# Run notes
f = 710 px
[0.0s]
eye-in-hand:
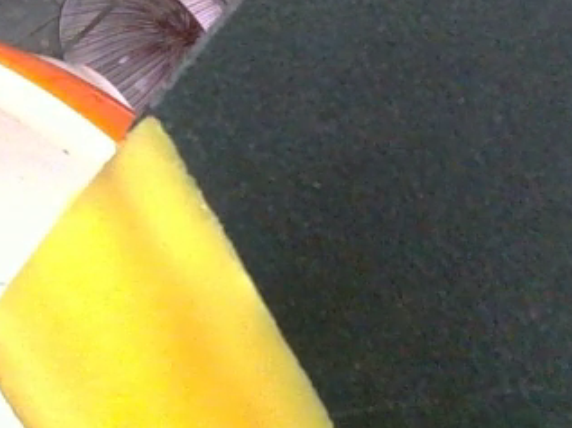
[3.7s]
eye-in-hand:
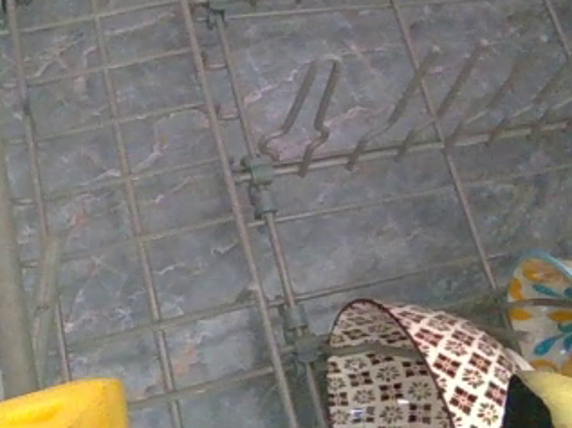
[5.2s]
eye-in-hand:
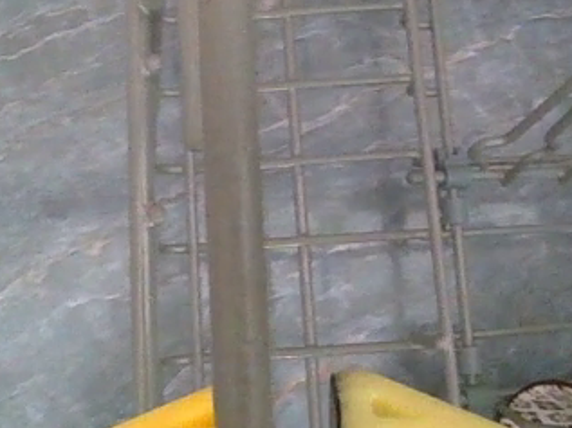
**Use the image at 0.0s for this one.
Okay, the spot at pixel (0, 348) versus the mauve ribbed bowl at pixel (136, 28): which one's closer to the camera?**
the spot at pixel (0, 348)

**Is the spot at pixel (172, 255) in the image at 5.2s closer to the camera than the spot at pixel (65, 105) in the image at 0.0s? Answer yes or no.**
no

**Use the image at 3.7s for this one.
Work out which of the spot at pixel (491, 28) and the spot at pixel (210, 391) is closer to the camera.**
the spot at pixel (210, 391)

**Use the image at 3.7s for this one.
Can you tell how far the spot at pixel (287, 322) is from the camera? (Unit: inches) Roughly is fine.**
around 14 inches

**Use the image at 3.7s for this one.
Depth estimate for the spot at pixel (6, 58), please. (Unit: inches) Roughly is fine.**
around 15 inches

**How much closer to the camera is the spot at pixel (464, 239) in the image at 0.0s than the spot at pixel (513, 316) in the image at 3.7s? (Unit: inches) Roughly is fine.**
13 inches

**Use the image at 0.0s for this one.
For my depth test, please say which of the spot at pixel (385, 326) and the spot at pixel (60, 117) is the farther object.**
the spot at pixel (60, 117)

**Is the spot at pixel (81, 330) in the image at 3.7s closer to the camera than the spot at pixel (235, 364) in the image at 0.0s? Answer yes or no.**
no

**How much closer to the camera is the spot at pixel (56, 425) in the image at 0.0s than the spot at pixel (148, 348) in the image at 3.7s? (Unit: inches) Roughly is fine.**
11 inches

